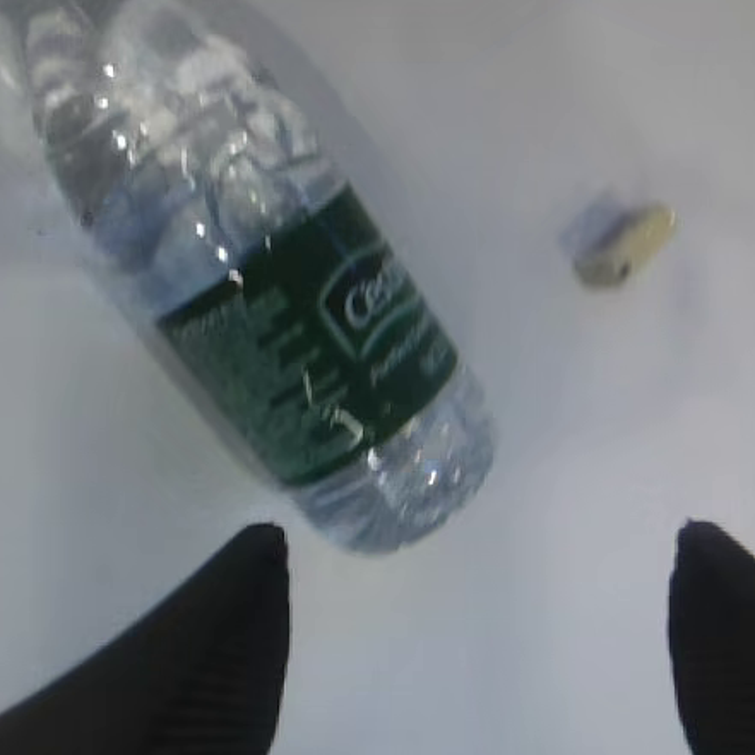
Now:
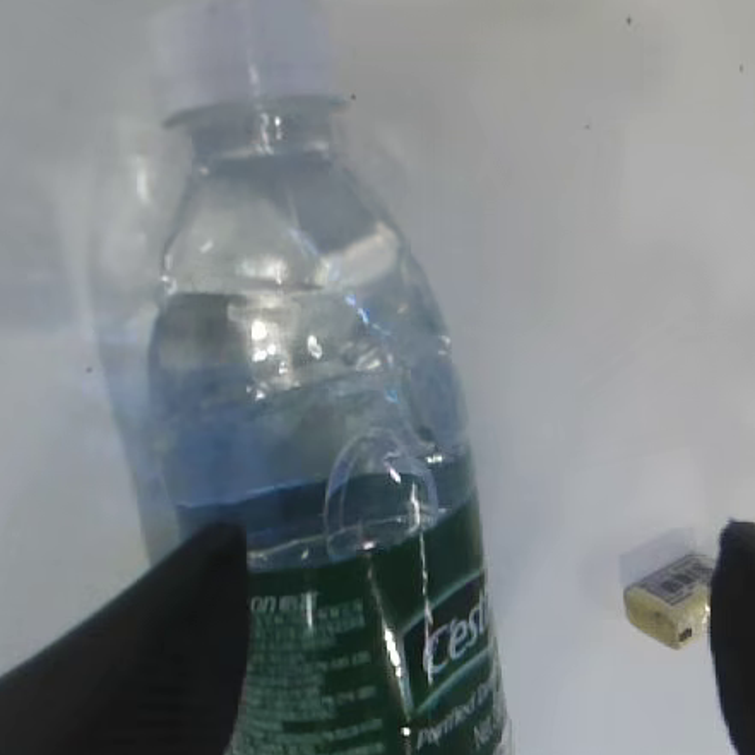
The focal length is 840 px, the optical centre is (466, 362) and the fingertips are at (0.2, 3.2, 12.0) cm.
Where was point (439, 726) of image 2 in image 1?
[384, 365]
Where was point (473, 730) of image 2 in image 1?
[420, 363]
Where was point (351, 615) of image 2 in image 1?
[275, 299]
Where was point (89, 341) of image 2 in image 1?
[32, 209]
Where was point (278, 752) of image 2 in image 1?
[278, 424]
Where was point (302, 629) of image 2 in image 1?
[244, 325]
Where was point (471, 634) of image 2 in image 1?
[385, 290]
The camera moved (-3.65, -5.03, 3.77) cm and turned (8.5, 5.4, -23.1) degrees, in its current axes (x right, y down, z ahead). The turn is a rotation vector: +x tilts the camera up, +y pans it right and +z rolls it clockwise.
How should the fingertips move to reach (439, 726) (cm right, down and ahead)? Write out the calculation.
Match in image 1: (384, 365)
Lens distortion: small
With the camera's turn undone = (384, 365) rotated by (-8.5, -5.4, 23.1) degrees = (284, 439)
Disparity in y = 439 - 726 = -287 px
Pixels from centre = 439 - 362 = 77 px
Depth = (focal length · move down - pixels from centre · move ahead) / disparity = (840 · (-5.03) - 77 · 3.77) / (-287) = (-4225.2 - 290.29) / (-287) = -4515.49 / (-287) = 15.7 cm
Right of the camera = (x - centre x) · depth / focal length = (439 - 466) · 15.7 / 840 = -0.5 cm
Down from the camera = (y - centre y) · depth / focal length = (726 - 362) · 15.7 / 840 = 6.8 cm
From the fingertips = (right, down, depth) - fingertips = (-0.5, 6.8, 15.7) - (0.2, 3.2, 12.0) = (-0.7, 3.6, 3.7) cm
Would the fingertips close on that exact spot? no
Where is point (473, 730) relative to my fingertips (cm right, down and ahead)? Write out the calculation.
Match in image 1: (420, 363)
Lens distortion: small
With the camera's turn undone = (420, 363) rotated by (-8.5, -5.4, 23.1) degrees = (319, 451)
Disparity in y = 451 - 730 = -279 px
Pixels from centre = 451 - 362 = 89 px
Depth = (focal length · move down - pixels from centre · move ahead) / disparity = (840 · (-5.03) - 89 · 3.77) / (-279) = (-4225.2 - 335.53) / (-279) = -4560.73 / (-279) = 16.3 cm
Right of the camera = (x - centre x) · depth / focal length = (473 - 466) · 16.3 / 840 = 0.1 cm
Down from the camera = (y - centre y) · depth / focal length = (730 - 362) · 16.3 / 840 = 7.1 cm
From the fingertips = (right, down, depth) - fingertips = (0.1, 7.1, 16.3) - (0.2, 3.2, 12.0) = (-0.1, 3.9, 4.3) cm
Would the fingertips close on that exact spot? no
